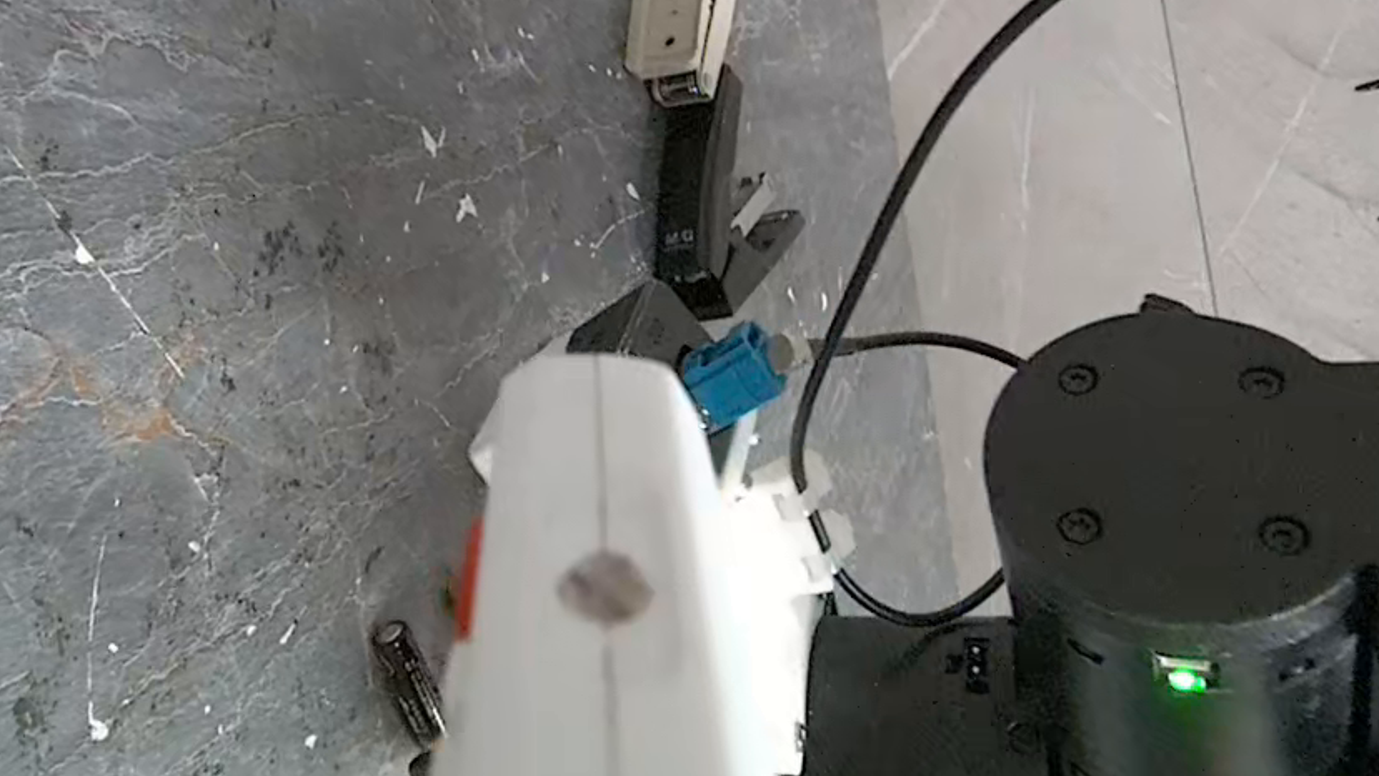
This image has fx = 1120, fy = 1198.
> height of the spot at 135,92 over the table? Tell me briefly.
Its height is 0.0 centimeters.
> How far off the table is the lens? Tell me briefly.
It's 22.6 centimeters up.
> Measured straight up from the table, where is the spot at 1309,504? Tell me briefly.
Its height is 22.2 centimeters.
